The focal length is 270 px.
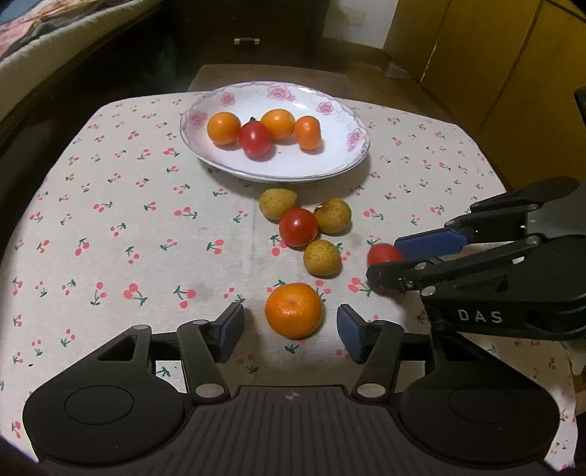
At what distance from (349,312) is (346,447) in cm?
9.1

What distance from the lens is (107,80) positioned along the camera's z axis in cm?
37.1

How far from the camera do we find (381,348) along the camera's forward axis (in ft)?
0.272

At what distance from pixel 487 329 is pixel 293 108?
302 millimetres

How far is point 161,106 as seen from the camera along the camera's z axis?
293 millimetres

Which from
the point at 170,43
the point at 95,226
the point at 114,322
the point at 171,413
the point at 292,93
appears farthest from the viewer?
the point at 170,43

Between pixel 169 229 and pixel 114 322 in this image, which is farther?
pixel 169 229

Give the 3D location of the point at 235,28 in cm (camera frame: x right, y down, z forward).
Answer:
(-20.1, -77.6, 72.6)

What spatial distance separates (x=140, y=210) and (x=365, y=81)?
4.034ft

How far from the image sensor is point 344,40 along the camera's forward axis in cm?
110.9

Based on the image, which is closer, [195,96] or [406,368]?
[406,368]

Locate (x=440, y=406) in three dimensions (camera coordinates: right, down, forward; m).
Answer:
(0.035, 0.038, 0.050)

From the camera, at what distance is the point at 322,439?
0.148 feet

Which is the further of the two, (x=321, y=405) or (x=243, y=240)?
(x=243, y=240)

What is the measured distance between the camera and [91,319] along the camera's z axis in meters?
0.146

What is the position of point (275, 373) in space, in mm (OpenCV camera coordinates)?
(-10, 77, 154)

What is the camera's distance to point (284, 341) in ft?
0.544

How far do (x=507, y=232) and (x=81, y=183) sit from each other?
354 millimetres

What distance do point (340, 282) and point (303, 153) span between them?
0.451 ft

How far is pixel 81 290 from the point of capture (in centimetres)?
15.5

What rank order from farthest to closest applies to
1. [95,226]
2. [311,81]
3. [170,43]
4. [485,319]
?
[170,43]
[311,81]
[95,226]
[485,319]

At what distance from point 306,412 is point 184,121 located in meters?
0.255

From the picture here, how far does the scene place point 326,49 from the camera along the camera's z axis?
1139 mm
